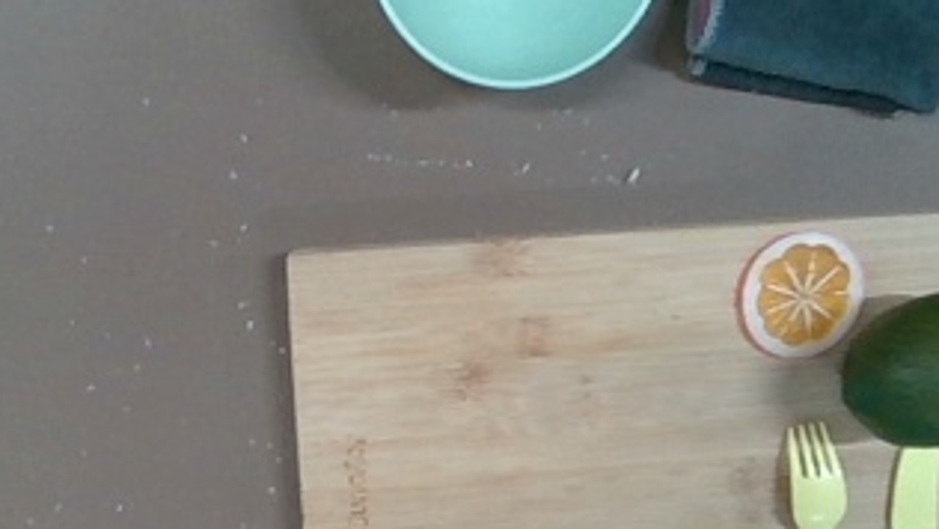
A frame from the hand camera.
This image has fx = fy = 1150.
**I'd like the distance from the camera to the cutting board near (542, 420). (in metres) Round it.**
0.53

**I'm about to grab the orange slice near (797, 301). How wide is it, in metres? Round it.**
0.06

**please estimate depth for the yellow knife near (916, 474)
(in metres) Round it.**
0.54

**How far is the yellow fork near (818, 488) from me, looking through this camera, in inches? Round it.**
21

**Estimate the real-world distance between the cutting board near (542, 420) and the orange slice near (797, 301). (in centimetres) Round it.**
13

